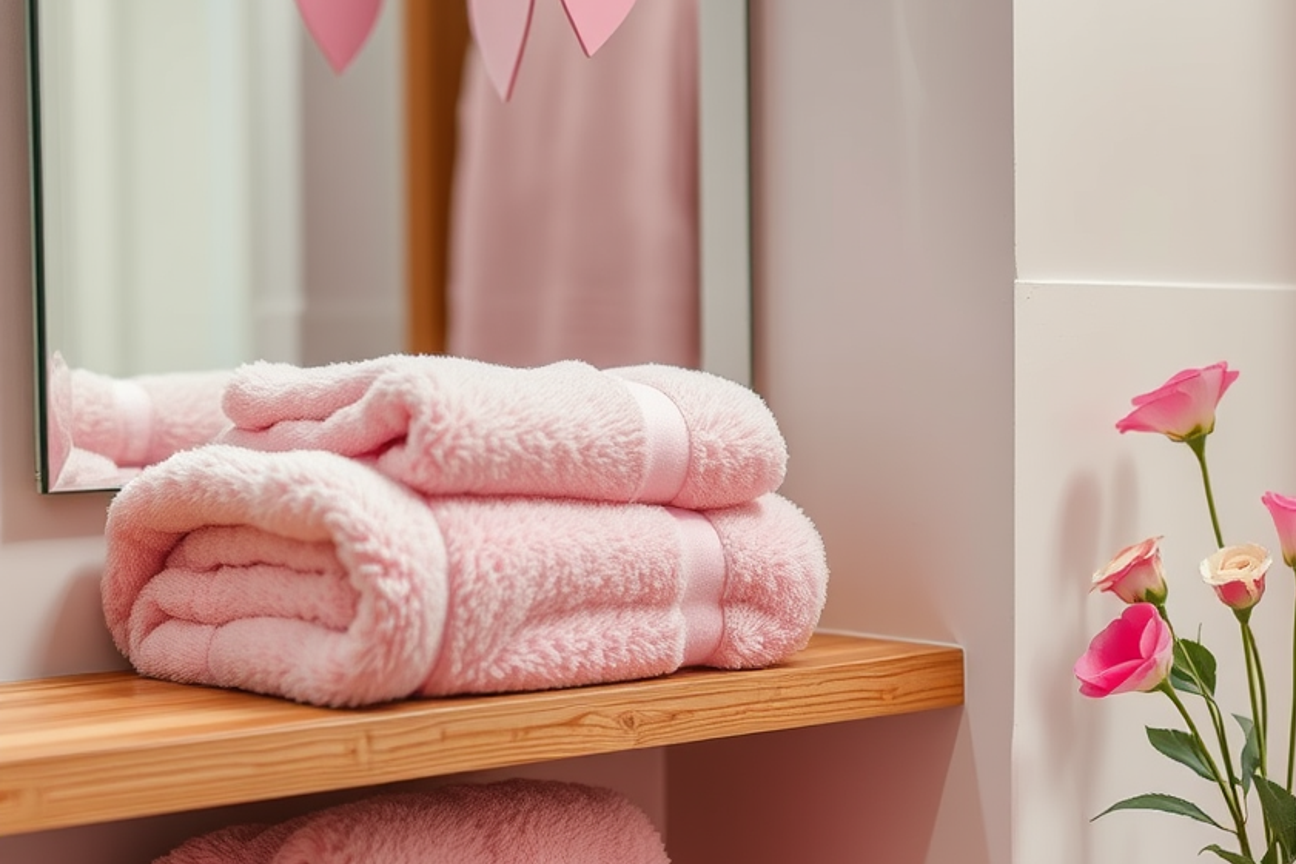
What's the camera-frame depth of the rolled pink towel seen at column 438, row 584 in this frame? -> It's 4.4 feet away.
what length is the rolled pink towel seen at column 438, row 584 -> Maybe 1.0 feet.
